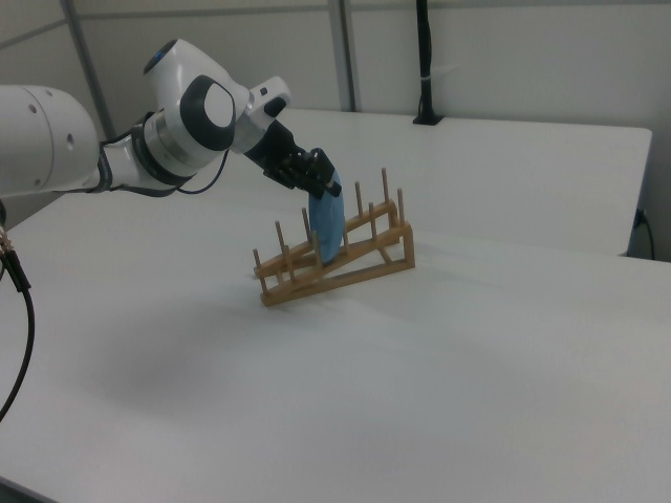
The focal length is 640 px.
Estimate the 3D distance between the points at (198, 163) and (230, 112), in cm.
8.2
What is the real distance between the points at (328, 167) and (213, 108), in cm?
24.2
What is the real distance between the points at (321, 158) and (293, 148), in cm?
4.7
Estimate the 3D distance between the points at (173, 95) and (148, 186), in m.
0.134
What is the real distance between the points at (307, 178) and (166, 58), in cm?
29.1
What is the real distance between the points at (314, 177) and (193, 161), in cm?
23.3
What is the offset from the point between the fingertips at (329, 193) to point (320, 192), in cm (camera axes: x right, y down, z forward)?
-1.6, -0.3, 1.3
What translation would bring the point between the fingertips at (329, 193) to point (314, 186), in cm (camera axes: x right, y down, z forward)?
-2.7, -1.3, 0.4
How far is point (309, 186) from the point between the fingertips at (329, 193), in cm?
3.6
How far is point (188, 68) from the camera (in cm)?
86.3
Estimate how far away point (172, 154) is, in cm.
84.6
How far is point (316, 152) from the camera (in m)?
0.989
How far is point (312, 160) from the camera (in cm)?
98.3
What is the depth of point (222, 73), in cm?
90.8
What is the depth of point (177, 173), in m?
0.875
